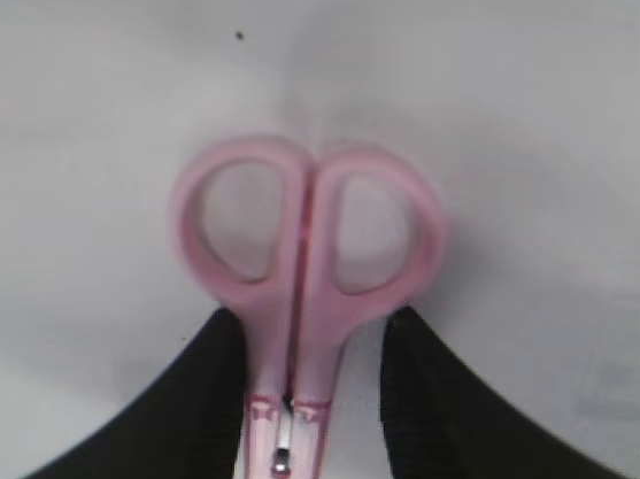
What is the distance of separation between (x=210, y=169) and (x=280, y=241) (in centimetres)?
1.9

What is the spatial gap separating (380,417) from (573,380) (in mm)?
41

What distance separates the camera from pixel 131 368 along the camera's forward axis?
0.126 meters

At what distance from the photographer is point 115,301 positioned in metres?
0.120

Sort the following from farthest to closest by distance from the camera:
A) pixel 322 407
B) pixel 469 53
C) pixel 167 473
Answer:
pixel 322 407, pixel 469 53, pixel 167 473

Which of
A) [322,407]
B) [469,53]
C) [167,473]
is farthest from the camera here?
[322,407]

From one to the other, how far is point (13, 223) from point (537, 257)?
10.5 cm

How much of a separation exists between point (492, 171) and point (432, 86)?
0.065ft

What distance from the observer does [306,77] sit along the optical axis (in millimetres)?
100

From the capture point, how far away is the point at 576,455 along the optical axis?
0.070m

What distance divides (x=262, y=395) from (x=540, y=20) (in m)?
0.090

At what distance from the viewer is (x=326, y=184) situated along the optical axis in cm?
10.5

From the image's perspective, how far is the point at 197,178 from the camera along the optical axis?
4.27 inches

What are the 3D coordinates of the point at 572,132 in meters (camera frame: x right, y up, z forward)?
(0.045, 0.019, 0.102)

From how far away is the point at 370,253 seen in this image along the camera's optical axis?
0.113 meters

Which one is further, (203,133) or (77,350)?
(77,350)

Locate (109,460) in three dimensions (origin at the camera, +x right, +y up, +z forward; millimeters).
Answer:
(-25, -26, 70)

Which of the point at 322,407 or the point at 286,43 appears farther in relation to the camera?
the point at 322,407

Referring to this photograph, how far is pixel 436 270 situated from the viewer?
11.3 cm

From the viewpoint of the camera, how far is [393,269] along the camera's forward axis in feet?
0.373

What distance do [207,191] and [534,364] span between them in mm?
76

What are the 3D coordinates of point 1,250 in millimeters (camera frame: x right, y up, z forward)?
(-66, -2, 117)
